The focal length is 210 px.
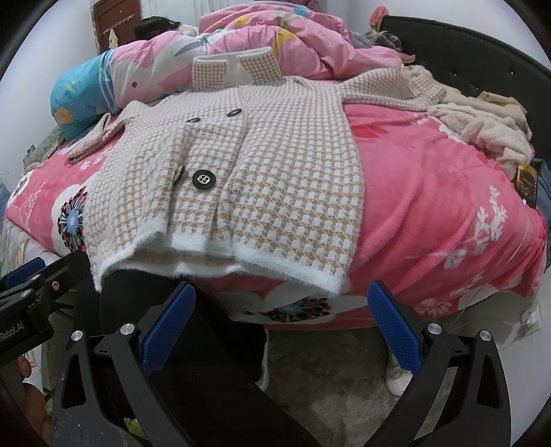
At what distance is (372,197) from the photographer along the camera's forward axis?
0.633ft

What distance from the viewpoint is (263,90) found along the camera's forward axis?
392mm

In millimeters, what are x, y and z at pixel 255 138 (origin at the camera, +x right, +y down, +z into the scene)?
(-31, -106, 243)

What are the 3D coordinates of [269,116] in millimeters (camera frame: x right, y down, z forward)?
(-17, -164, 288)

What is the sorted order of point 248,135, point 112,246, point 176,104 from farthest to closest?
point 176,104 → point 248,135 → point 112,246

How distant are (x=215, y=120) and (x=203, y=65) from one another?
242 mm

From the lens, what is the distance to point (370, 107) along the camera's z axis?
33.1 cm

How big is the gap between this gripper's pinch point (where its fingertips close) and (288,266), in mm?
42

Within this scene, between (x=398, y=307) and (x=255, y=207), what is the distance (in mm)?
140

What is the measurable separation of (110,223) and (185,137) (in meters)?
0.136

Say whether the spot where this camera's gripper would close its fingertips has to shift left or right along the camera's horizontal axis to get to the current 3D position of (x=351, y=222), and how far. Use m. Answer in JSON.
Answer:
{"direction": "right", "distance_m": 0.062}

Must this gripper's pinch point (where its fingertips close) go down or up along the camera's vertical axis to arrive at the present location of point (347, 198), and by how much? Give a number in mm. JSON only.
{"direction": "up", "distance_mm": 61}

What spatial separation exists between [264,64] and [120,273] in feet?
1.594

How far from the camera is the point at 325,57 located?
0.429m

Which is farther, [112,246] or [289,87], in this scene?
[289,87]

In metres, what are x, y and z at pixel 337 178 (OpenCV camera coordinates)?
(0.057, -0.046, 0.202)

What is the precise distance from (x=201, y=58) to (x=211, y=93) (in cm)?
10.6

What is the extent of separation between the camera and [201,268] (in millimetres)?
174

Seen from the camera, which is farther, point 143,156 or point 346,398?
point 346,398

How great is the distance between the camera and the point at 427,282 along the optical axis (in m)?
0.200

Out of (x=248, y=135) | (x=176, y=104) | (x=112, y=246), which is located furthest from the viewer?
(x=176, y=104)

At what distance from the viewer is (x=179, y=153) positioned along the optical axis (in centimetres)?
20.2

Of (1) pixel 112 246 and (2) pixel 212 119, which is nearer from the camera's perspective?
(1) pixel 112 246

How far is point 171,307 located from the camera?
8.2 centimetres

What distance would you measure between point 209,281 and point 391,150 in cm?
27.7

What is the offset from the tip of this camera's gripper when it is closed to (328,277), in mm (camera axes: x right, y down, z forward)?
(38, 8, 35)

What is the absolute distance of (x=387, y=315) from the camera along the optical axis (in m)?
0.083
